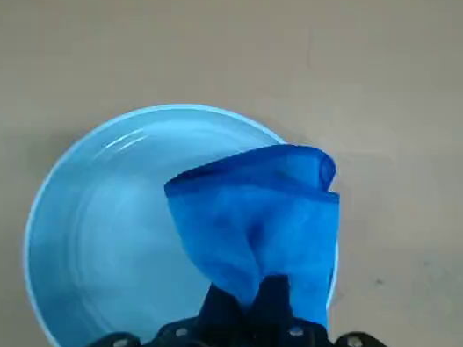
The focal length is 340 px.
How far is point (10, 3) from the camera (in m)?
0.22
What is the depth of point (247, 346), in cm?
11.5
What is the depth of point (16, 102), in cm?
22.2
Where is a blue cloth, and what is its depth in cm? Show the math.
Pixel: (255, 213)
Edges: (175, 222), (336, 238)
Size in pixels = √((336 - 175)² + (238 - 222)²) = 162 px
True size ≈ 6.8 cm
Distance from the camera = focal length × true size / size in pixels = 340 × 6.8 / 162 = 14.3 cm
